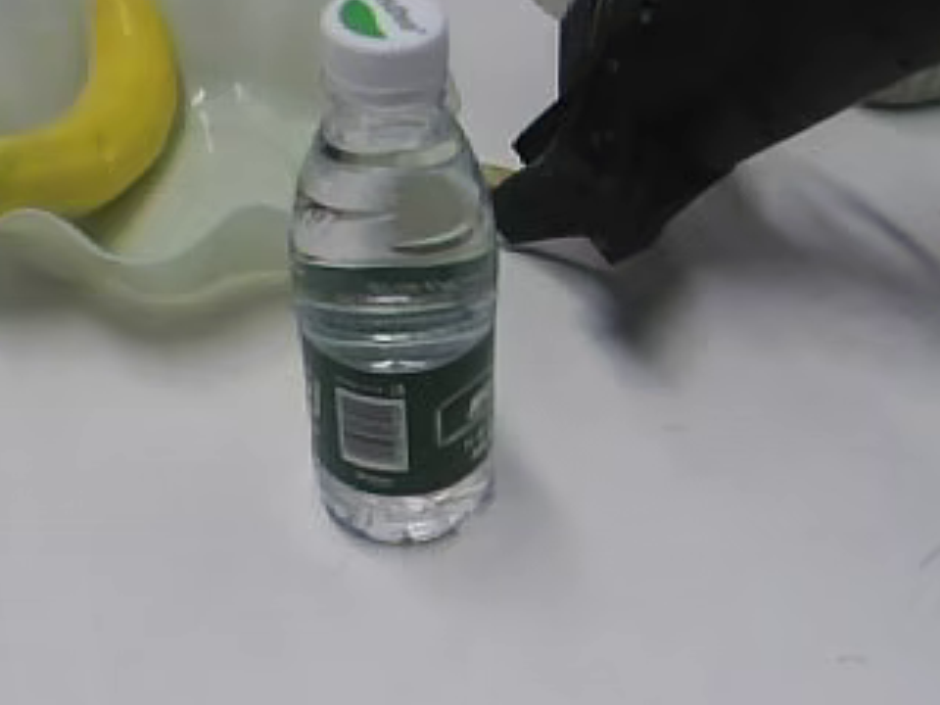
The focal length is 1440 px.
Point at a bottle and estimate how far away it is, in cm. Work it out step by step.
Position in the image: (392, 218)
Endpoints: (292, 265), (494, 265)
Size in pixels = 494 - 292 = 202 px
Real size ≈ 5.6 cm
Distance from the camera = focal length * real size / size in pixels = 1440 * 5.6 / 202 = 39.9 cm
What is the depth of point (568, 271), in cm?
55.8
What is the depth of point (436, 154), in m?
0.37
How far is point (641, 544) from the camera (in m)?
0.46
